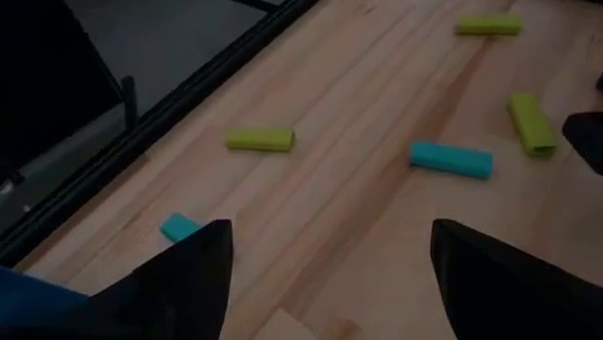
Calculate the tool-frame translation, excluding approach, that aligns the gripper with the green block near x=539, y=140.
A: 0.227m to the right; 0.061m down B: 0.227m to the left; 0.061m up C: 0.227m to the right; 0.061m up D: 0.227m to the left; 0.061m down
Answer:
A
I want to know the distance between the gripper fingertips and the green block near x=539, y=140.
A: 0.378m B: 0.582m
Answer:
A
